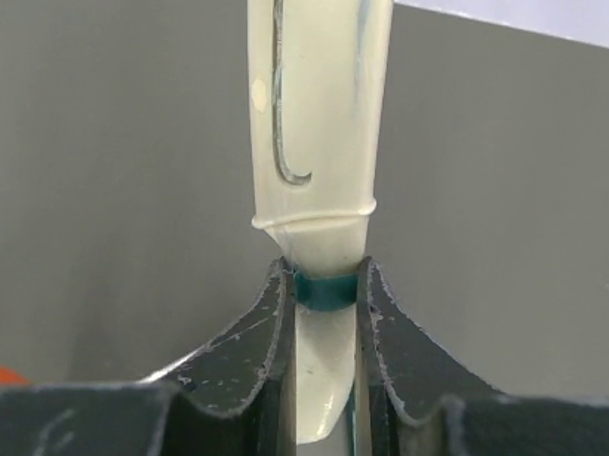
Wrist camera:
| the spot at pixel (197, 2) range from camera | 15.2 inches. |
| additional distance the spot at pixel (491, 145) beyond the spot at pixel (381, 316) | 10.9 inches. |
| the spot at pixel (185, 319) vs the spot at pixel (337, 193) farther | The spot at pixel (185, 319). |
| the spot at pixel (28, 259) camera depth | 13.9 inches. |
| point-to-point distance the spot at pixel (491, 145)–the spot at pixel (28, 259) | 11.7 inches. |
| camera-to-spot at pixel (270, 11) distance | 4.2 inches. |
